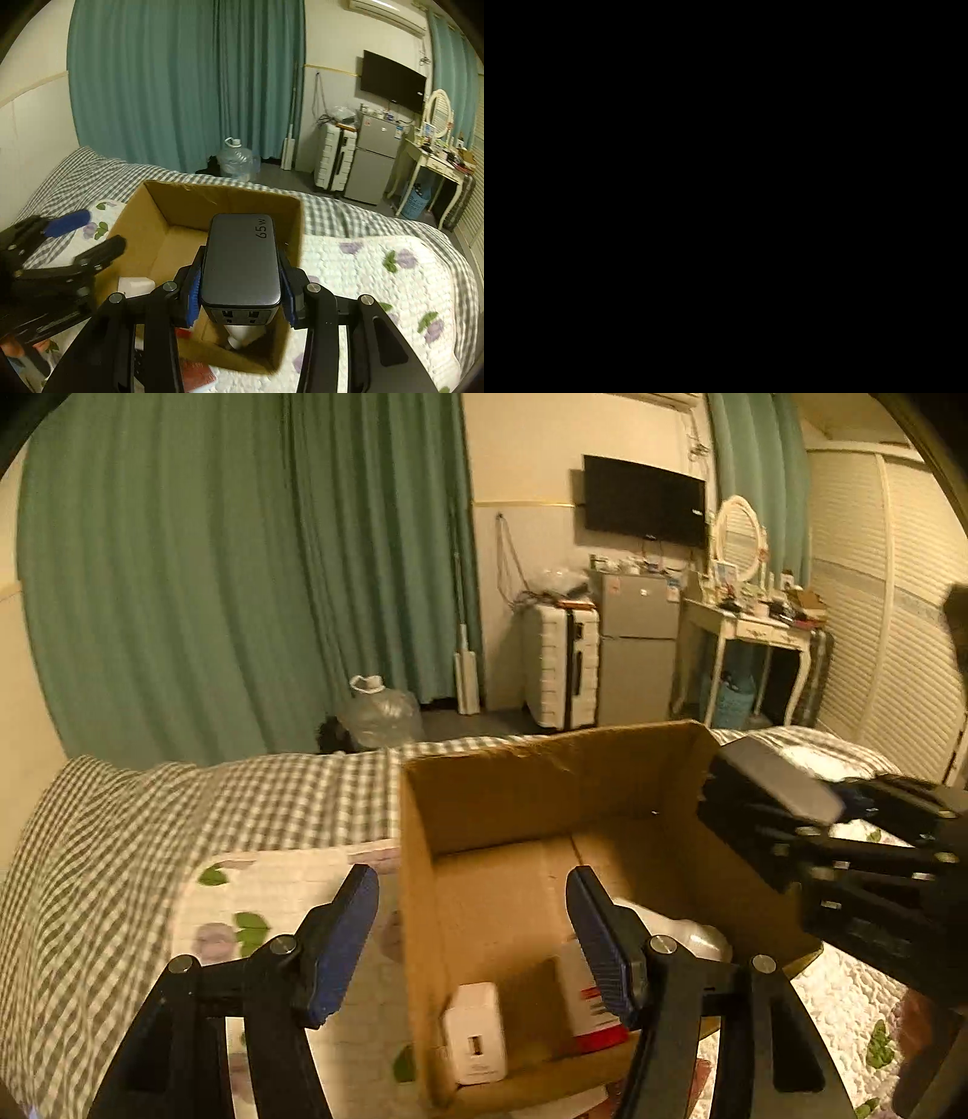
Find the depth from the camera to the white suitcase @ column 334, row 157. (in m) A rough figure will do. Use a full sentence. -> The distance from the camera to the white suitcase @ column 334, row 157 comes out to 1.4 m.
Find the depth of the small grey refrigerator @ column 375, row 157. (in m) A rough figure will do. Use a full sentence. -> The distance from the camera to the small grey refrigerator @ column 375, row 157 comes out to 1.3 m.
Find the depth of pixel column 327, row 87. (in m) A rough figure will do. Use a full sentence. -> The distance from the camera to pixel column 327, row 87 comes out to 1.4 m.
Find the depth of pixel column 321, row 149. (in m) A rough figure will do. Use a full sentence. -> The distance from the camera to pixel column 321, row 149 comes out to 1.5 m.
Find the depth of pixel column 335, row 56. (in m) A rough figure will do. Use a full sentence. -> The distance from the camera to pixel column 335, row 56 comes out to 1.2 m.
